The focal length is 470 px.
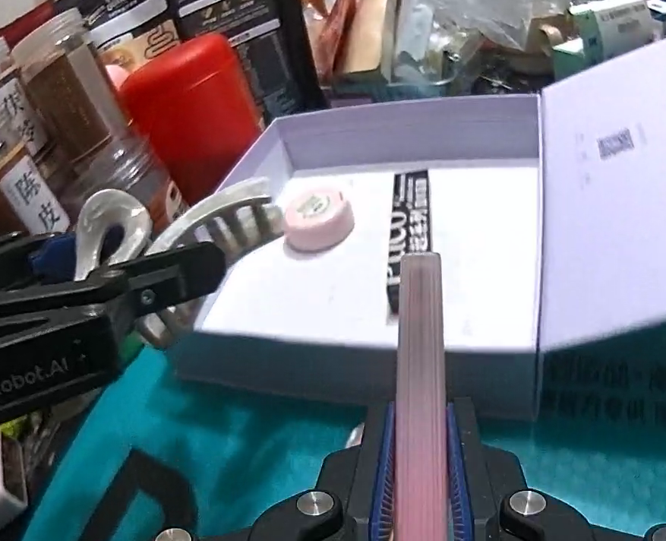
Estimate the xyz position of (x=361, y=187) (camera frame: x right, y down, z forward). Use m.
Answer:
(0.022, -0.066, 0.370)

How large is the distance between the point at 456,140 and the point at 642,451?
0.859 feet

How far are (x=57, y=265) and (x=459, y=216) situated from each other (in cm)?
24.7

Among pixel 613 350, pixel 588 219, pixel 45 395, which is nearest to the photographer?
pixel 45 395

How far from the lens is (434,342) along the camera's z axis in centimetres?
12.7

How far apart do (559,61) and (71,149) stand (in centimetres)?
40.5

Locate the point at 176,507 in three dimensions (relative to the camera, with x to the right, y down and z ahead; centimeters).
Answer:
(-9.1, 12.6, 22.4)

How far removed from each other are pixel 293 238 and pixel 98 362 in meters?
0.231

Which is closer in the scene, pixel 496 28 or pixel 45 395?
pixel 45 395

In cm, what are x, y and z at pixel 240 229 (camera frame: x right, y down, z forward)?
(-3.7, -1.6, 18.0)

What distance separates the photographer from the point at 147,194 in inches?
12.37

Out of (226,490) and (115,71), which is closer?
(226,490)

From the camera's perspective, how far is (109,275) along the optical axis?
129 mm

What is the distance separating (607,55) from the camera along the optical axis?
327mm

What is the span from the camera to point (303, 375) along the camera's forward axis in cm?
22.8

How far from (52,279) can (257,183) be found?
0.318 feet

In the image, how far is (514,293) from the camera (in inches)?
9.78

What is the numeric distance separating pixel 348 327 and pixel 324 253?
0.072 m

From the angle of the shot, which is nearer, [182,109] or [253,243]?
[253,243]

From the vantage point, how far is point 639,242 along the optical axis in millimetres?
150

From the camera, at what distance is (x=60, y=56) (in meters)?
0.256

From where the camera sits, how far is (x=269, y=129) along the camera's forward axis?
0.382 m

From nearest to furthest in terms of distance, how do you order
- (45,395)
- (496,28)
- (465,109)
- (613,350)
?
(45,395)
(613,350)
(465,109)
(496,28)
